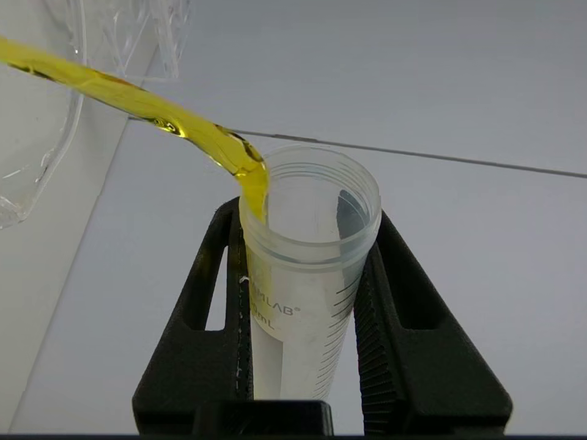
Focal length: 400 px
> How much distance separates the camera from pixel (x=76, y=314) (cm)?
30.4
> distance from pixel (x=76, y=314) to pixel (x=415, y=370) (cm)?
29.3
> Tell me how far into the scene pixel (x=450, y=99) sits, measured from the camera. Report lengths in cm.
43.1
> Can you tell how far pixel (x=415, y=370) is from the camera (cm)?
9.5
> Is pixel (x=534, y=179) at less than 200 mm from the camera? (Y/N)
N
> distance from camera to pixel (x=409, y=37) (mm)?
471
